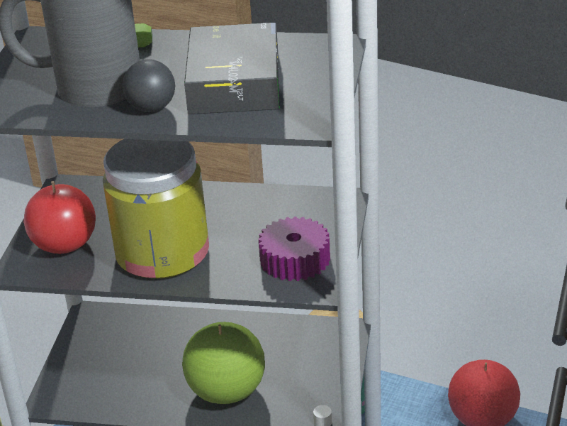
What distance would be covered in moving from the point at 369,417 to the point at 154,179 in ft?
1.425

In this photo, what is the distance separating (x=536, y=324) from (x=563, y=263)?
0.801 feet

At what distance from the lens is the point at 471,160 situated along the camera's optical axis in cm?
330.3

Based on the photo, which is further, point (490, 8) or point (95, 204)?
point (490, 8)

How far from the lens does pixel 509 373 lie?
1.252 m

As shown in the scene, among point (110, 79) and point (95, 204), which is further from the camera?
point (95, 204)

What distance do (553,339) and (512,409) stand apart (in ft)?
1.138

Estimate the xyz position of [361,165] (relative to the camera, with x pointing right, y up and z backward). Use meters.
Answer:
(0.070, 0.043, -1.073)

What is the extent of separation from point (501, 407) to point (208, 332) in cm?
34.3

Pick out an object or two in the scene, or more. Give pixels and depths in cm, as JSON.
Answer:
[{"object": "ball", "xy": [149, 85], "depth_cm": 89.1}, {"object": "box", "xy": [232, 69], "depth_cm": 90.9}]

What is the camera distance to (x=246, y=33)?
95.6 centimetres

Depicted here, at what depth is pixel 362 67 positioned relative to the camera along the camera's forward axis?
1014mm

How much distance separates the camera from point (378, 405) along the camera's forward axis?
4.074 ft

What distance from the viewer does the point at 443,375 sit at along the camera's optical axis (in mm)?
2616

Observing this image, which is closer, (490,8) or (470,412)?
(470,412)

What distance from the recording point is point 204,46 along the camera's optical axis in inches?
37.08

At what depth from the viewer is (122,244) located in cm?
98.6

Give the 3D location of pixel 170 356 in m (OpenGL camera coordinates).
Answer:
(-0.109, -0.137, -1.155)
